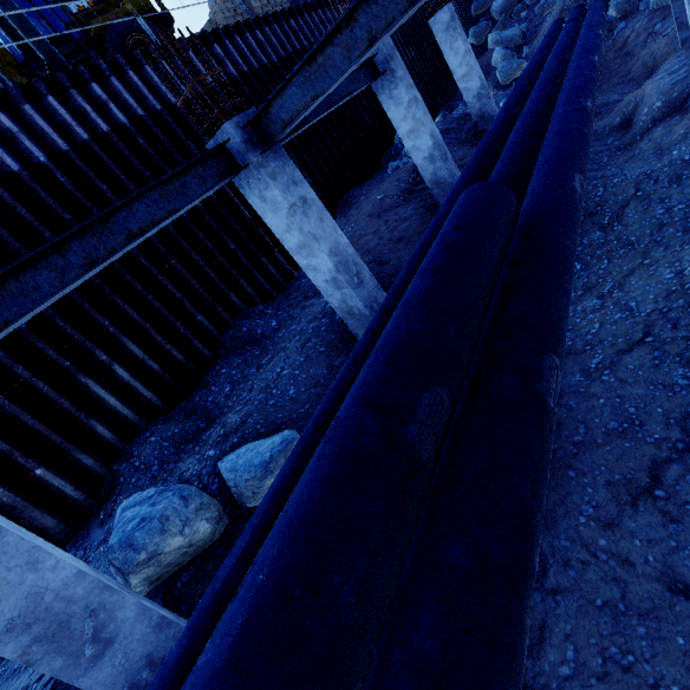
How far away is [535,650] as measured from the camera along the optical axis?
2.89 m

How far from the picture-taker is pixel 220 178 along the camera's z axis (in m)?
4.87

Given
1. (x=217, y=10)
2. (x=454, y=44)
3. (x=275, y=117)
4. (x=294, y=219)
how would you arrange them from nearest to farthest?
(x=275, y=117) → (x=294, y=219) → (x=454, y=44) → (x=217, y=10)

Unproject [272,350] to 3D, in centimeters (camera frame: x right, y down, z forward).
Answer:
(-157, 11, 823)

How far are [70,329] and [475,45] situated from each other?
28.3 m

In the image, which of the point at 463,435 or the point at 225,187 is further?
the point at 225,187

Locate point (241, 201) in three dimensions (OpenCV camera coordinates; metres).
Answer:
(-2.79, -3.88, 10.21)

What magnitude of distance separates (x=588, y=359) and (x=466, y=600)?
3.82 m

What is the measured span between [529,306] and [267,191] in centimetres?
383

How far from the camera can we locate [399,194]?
11.1 metres

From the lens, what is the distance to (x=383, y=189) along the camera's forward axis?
456 inches

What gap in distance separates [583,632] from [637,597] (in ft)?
1.61

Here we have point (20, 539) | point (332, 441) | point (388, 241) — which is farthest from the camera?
point (388, 241)

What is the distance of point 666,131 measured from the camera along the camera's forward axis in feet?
24.1

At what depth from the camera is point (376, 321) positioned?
15.0 feet

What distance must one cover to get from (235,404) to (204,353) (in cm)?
200

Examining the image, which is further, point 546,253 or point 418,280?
point 546,253

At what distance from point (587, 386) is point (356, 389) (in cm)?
324

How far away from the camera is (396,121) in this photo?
28.2 feet

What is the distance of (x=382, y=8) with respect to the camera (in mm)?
3497

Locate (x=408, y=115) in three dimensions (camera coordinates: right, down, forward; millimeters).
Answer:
(1421, -5161, 8396)

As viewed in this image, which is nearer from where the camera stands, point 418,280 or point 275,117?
point 418,280

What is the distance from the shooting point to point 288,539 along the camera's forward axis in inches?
68.9
